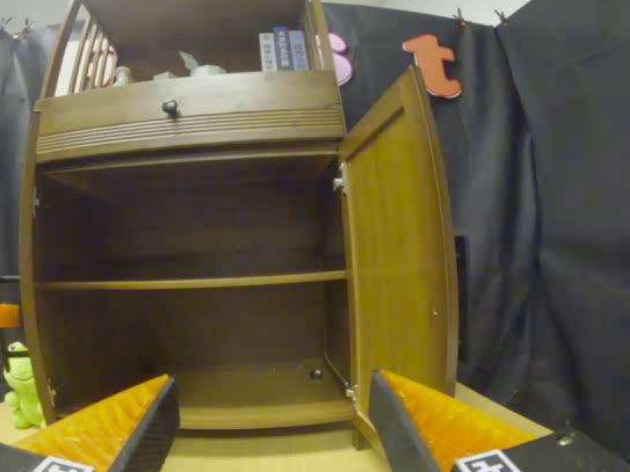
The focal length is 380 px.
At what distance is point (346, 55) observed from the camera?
98.1cm

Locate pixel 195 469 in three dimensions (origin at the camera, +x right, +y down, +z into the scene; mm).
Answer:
(-187, 456, 493)

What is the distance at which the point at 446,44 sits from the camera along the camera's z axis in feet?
3.442

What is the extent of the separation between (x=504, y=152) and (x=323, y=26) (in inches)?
26.93

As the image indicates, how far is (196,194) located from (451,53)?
37.99 inches

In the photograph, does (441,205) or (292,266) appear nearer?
(441,205)

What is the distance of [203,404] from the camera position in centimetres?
66.8

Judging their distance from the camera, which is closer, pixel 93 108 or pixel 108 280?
pixel 93 108

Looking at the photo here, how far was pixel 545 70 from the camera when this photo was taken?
0.902 metres

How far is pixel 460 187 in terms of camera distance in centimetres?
99.8

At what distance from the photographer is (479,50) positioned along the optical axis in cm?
105.2

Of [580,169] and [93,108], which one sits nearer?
[93,108]

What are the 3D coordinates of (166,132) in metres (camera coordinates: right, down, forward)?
(-0.224, -0.180, 0.515)

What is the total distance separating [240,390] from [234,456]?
0.214m

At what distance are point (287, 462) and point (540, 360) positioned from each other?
0.884m

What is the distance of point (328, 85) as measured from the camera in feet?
1.869

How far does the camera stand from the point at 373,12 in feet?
3.365

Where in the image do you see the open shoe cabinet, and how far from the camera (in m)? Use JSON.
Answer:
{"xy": [193, 262], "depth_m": 0.849}
